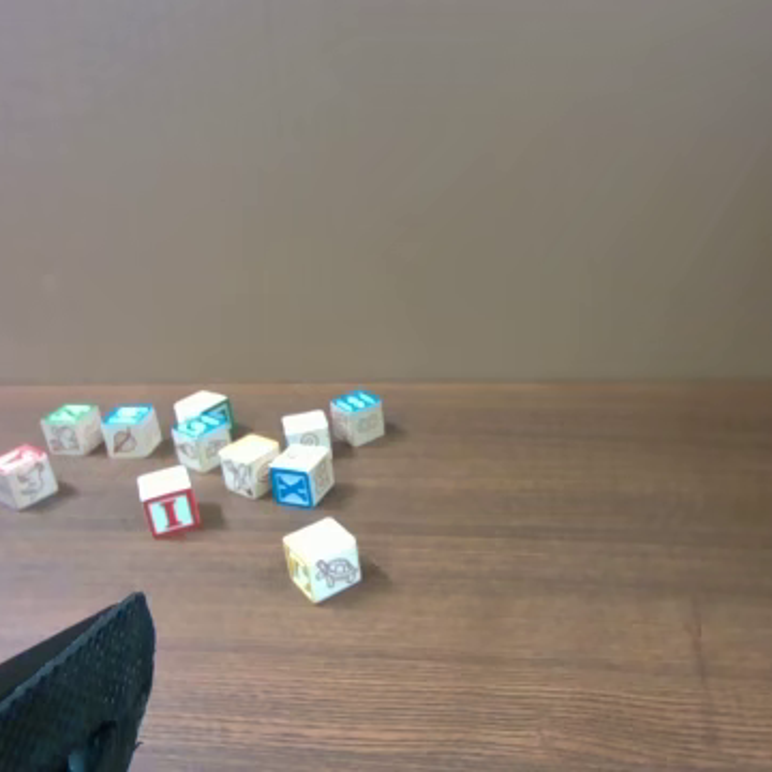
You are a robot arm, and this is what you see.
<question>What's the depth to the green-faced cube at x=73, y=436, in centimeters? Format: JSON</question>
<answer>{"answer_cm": 53.3}</answer>
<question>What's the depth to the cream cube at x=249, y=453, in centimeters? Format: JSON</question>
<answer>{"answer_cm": 47.2}</answer>
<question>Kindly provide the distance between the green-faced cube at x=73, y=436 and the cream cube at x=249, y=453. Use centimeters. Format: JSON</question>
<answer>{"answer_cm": 16.9}</answer>
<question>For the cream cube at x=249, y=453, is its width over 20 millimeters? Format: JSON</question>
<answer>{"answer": true}</answer>
